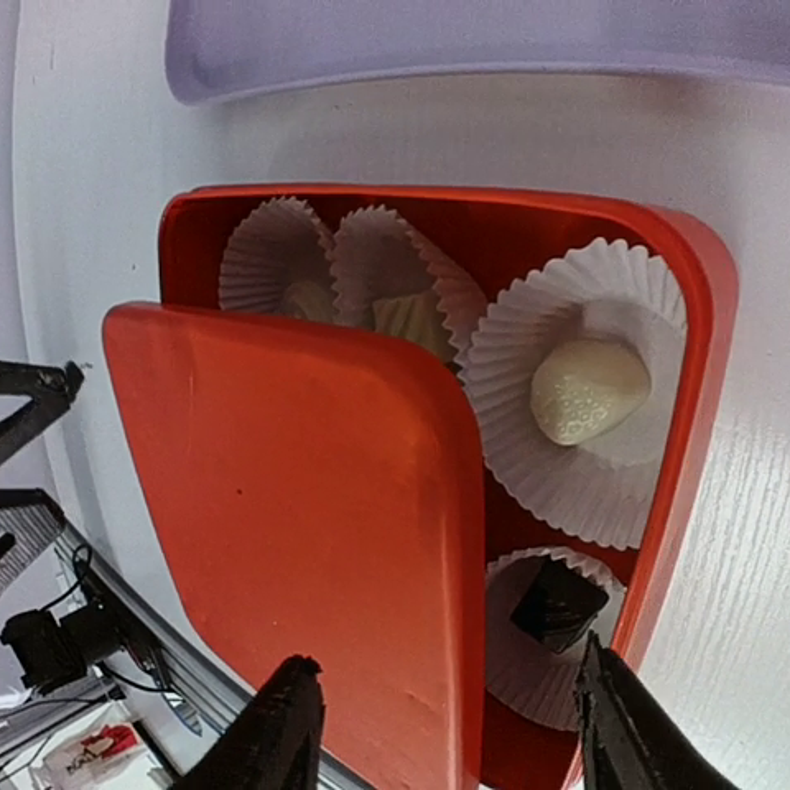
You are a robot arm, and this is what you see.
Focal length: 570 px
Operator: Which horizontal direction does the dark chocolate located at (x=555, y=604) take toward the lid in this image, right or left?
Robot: left
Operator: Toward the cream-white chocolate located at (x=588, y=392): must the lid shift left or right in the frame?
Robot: right
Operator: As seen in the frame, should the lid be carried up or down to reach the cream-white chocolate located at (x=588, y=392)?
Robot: up
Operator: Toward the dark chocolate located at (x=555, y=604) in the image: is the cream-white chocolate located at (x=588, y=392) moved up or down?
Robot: down
